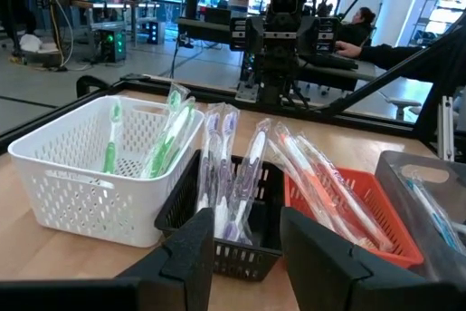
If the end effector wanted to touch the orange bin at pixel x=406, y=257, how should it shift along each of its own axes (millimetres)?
right by 142 millimetres, down by 94 millimetres, forward by 100 millimetres
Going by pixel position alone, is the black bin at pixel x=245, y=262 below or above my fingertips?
below
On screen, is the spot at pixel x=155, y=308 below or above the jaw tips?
below
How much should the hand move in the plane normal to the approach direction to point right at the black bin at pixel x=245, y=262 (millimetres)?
right by 12 millimetres, down by 102 millimetres
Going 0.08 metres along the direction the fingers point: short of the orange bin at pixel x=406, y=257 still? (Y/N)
Y
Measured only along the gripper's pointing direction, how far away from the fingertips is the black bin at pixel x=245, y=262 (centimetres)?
10.4 centimetres
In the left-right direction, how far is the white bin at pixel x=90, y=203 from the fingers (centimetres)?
left by 12.1 centimetres
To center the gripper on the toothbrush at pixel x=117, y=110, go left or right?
left
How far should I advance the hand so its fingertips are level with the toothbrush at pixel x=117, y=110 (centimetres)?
28.9 centimetres
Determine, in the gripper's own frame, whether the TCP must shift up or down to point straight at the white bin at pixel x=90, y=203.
down
